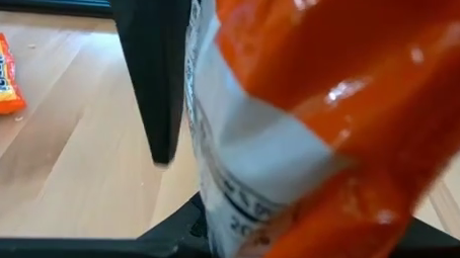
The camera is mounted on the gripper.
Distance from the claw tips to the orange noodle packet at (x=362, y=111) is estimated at 64 mm.
